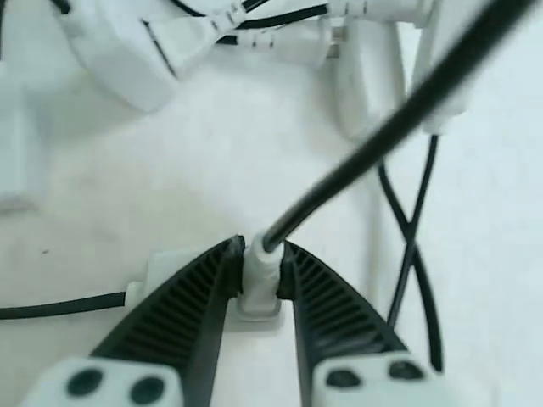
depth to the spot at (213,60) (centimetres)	17.7
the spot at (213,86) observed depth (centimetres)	17.5
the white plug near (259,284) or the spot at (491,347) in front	white plug near (259,284)
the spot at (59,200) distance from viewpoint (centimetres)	15.7
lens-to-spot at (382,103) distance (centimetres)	15.2
